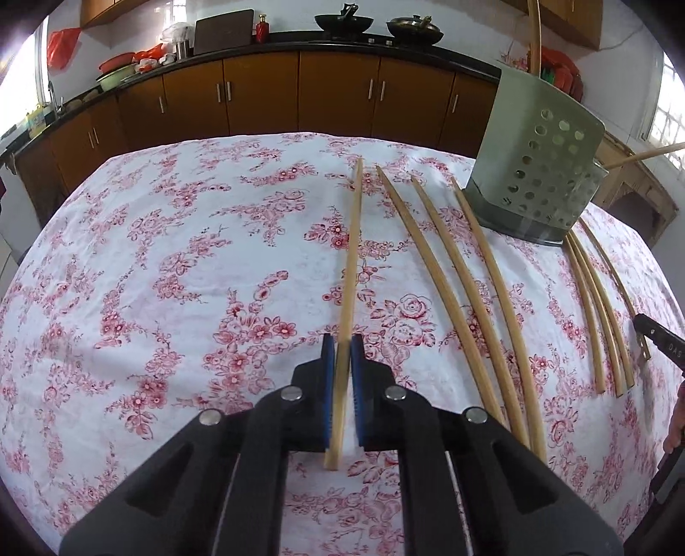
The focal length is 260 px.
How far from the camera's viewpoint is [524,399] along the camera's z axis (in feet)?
0.376

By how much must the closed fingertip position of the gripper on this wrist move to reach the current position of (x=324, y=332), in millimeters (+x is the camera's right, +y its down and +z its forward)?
(-9, -7, 6)

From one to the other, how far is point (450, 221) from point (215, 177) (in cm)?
22.6

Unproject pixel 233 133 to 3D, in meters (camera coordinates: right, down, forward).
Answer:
(-0.590, -0.793, 1.188)

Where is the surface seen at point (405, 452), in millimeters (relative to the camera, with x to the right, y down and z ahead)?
(16, 42, 53)

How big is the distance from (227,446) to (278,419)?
0.017 m

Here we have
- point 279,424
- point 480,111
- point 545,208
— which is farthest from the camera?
point 480,111

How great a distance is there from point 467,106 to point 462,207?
1.297m

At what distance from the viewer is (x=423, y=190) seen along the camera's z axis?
0.752 ft

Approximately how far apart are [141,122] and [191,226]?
1622mm

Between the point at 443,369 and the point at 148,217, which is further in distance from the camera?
the point at 148,217

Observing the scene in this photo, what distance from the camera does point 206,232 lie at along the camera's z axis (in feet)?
0.581

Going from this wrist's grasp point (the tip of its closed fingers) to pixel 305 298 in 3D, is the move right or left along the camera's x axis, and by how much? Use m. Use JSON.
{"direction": "left", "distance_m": 0.021}

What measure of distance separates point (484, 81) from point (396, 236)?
1.405 m

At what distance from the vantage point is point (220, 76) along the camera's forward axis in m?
0.912

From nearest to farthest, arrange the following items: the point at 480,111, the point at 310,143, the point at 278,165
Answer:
the point at 278,165
the point at 310,143
the point at 480,111

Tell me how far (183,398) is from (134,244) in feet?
0.459

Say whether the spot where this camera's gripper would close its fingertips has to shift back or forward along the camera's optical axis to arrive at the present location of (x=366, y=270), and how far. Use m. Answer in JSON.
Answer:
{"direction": "forward", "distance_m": 0.035}

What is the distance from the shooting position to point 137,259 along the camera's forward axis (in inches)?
6.09

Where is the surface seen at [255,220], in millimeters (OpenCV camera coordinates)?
(-65, -44, 188)

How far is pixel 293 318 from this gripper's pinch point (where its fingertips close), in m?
0.031

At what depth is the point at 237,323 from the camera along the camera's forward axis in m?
0.134

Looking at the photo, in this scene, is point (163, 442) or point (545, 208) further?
point (545, 208)

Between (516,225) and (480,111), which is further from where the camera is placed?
(480,111)

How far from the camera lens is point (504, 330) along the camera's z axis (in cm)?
14.5

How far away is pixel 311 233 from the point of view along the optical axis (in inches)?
7.23

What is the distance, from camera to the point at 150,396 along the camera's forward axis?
0.100 metres
